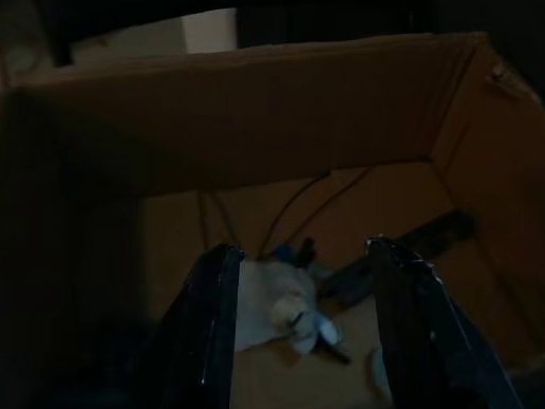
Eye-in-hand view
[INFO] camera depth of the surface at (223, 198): 19.1 inches
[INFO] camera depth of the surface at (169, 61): 14.3 inches
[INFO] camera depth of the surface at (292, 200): 19.2 inches
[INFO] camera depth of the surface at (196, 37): 29.1 inches
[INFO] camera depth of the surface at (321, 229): 18.4 inches
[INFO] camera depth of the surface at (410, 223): 18.6 inches
